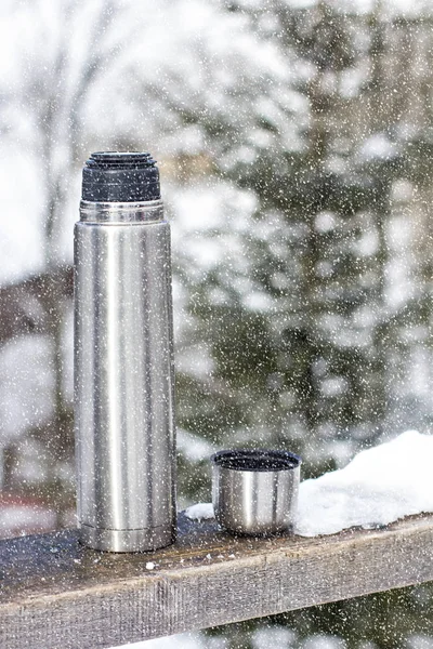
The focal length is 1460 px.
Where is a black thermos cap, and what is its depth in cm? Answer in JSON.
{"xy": [120, 177], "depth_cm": 101.5}
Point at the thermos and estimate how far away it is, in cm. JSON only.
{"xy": [123, 356], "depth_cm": 102.9}
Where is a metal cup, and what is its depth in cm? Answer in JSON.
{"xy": [256, 490], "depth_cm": 107.3}
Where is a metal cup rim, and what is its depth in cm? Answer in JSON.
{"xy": [256, 460], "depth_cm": 112.1}
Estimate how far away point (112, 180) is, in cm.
101.4
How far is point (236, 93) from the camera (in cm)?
126.9
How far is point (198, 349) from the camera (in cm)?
129.5
